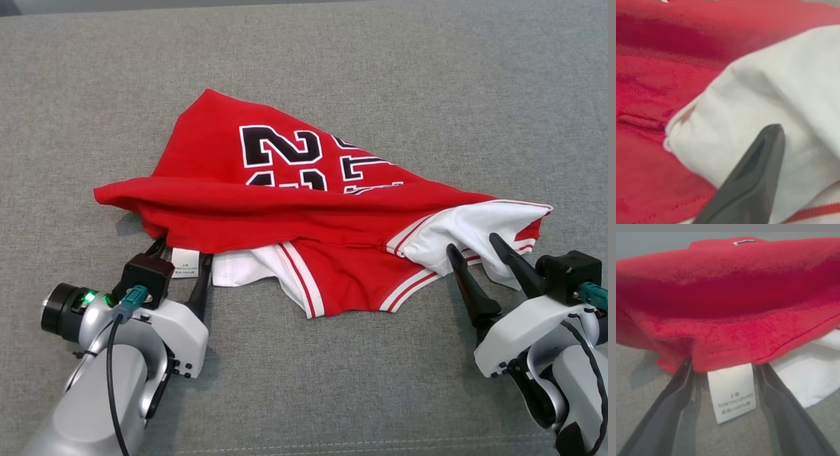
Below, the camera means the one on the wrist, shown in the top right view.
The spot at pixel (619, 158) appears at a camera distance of 154 millimetres.
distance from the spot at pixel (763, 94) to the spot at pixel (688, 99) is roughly 55 millimetres
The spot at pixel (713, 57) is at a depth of 160 millimetres.
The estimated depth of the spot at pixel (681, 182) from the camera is 140 millimetres.
